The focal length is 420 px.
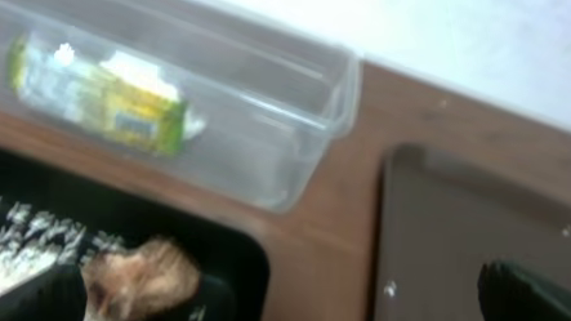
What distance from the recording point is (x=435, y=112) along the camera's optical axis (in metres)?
0.55

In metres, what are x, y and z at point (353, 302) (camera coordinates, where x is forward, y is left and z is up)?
(0.296, -0.047, -0.098)

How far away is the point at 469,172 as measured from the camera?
454 mm

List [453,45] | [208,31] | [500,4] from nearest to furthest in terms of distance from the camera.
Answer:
[208,31]
[500,4]
[453,45]

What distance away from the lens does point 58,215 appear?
0.27 metres

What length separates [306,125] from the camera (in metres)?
0.26

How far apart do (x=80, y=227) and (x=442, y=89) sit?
0.52 metres

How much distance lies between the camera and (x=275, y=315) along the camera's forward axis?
0.27m

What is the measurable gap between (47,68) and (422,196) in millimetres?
334

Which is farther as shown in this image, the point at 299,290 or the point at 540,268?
the point at 540,268

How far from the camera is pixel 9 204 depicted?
0.26 meters

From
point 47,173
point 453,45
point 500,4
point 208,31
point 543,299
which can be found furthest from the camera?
point 453,45

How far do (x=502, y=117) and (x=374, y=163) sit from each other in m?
0.30

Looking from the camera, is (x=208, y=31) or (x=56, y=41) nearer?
(x=56, y=41)

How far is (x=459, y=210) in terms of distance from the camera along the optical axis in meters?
0.41

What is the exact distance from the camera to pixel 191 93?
0.861 ft

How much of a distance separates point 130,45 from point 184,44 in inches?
2.20

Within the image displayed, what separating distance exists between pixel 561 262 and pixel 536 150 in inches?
8.28

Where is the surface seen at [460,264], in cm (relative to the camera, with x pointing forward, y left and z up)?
(35.6, -14.7, -8.7)

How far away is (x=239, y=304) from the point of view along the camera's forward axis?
0.26 metres

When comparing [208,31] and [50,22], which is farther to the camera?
[208,31]

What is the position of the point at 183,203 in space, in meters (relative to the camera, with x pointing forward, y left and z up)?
(0.312, 0.075, -0.031)

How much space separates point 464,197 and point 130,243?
1.058ft
